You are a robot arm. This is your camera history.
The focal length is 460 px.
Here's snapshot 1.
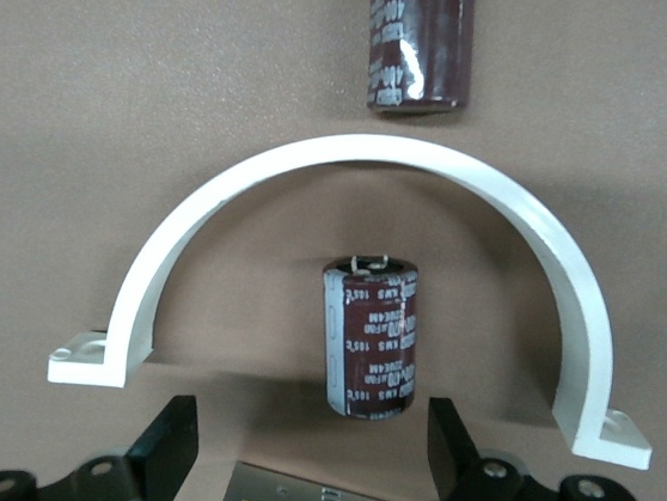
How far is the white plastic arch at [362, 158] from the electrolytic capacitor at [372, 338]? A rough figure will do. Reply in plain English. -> From the white plastic arch at [362, 158] to the electrolytic capacitor at [372, 338] it is 5 cm.
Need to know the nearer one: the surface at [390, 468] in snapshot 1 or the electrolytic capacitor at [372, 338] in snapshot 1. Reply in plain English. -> Between the surface at [390, 468] in snapshot 1 and the electrolytic capacitor at [372, 338] in snapshot 1, the lens is nearest to the electrolytic capacitor at [372, 338] in snapshot 1.
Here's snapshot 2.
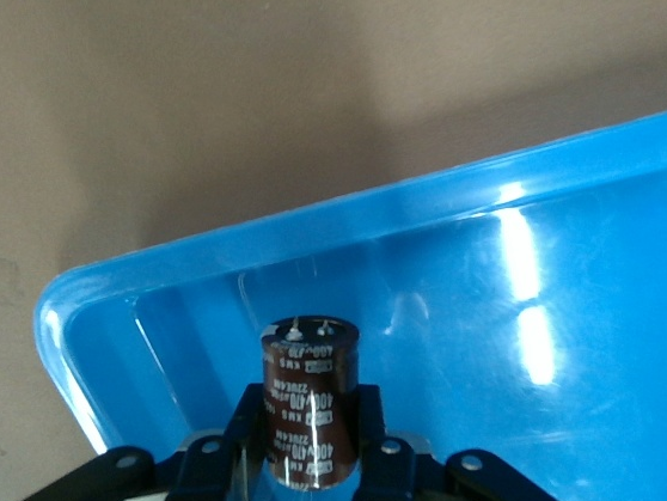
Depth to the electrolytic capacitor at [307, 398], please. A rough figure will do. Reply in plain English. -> The z-distance from the camera to the electrolytic capacitor at [307, 398] is 13 cm.
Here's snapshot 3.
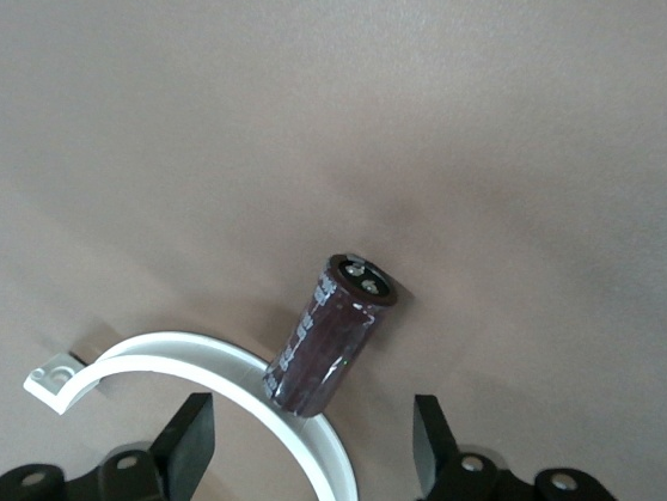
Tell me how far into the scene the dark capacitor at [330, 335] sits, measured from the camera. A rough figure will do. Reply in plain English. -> The dark capacitor at [330, 335] has a depth from the camera of 17 cm.
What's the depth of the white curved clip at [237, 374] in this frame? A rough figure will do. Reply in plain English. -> The estimated depth of the white curved clip at [237, 374] from the camera is 20 cm.
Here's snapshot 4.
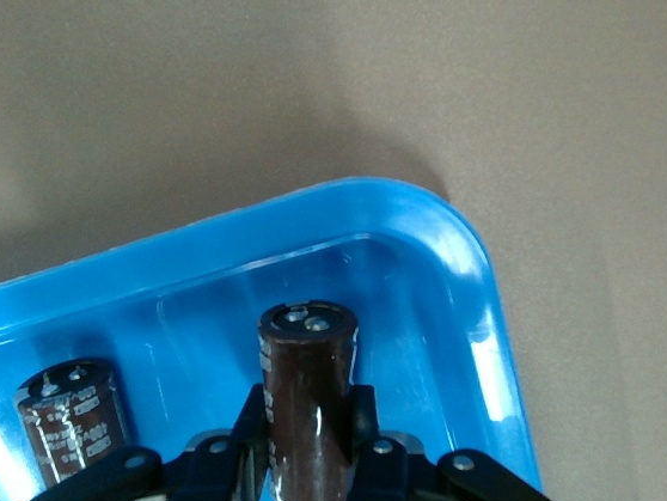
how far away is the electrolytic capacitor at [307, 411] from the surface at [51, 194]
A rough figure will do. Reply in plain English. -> From the surface at [51, 194] to the electrolytic capacitor at [307, 411] it is 11 cm.
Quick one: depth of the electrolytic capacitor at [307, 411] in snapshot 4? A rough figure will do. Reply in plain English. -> From the lens, the electrolytic capacitor at [307, 411] in snapshot 4 is about 13 cm away.
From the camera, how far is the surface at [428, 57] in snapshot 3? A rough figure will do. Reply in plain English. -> The image puts the surface at [428, 57] in snapshot 3 at a depth of 15 cm.
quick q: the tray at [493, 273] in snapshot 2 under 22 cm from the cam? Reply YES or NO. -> YES
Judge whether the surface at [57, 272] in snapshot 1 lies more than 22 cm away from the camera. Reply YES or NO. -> NO
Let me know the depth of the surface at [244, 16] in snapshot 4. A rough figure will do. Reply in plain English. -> The distance between the lens and the surface at [244, 16] in snapshot 4 is 14 cm.
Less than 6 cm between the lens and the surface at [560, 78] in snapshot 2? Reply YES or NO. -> NO
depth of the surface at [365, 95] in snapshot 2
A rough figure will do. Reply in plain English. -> As far as I can tell, the surface at [365, 95] in snapshot 2 is 15 cm from the camera.
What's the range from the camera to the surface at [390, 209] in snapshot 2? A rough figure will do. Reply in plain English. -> The camera sees the surface at [390, 209] in snapshot 2 at a depth of 13 cm.
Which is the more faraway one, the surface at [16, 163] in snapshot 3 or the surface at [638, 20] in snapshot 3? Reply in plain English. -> Between the surface at [16, 163] in snapshot 3 and the surface at [638, 20] in snapshot 3, the one lying at greater depth is the surface at [16, 163] in snapshot 3.
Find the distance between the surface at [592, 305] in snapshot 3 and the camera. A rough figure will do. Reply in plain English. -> The surface at [592, 305] in snapshot 3 lies at roughly 16 cm from the camera.
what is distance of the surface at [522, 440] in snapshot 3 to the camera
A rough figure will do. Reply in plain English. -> Along the camera's viewing axis, the surface at [522, 440] in snapshot 3 is 19 cm out.
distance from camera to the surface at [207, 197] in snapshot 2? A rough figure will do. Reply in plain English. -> The surface at [207, 197] in snapshot 2 sits 17 cm from the camera.
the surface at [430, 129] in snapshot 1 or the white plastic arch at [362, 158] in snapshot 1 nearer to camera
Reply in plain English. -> Between the white plastic arch at [362, 158] in snapshot 1 and the surface at [430, 129] in snapshot 1, the nearer to the camera turns out to be the white plastic arch at [362, 158] in snapshot 1.
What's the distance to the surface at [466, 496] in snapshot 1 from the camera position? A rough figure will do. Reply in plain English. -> The image puts the surface at [466, 496] in snapshot 1 at a depth of 10 cm.
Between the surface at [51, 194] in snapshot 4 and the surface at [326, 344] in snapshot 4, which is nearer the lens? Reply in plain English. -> Of the surface at [326, 344] in snapshot 4 and the surface at [51, 194] in snapshot 4, the shallower in depth is the surface at [326, 344] in snapshot 4.
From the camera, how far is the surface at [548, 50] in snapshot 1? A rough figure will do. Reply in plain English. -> The z-distance from the camera to the surface at [548, 50] in snapshot 1 is 15 cm.
